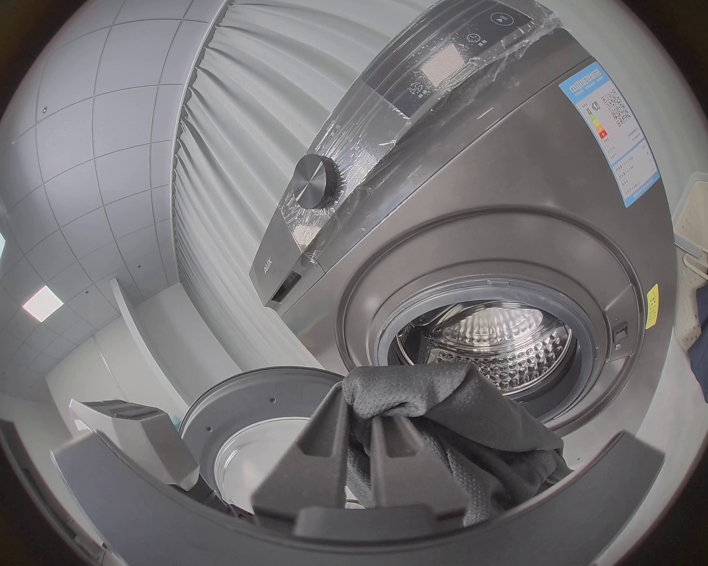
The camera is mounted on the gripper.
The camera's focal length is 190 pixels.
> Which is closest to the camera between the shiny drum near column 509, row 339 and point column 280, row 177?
The nearer one is the shiny drum near column 509, row 339.
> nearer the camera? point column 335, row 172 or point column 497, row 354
Point column 335, row 172 is the nearer one.
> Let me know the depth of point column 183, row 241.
209.2 centimeters, roughly.
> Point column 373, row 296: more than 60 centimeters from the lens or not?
no
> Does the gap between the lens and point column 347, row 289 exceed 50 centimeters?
no
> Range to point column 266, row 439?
Roughly 24.7 centimeters.
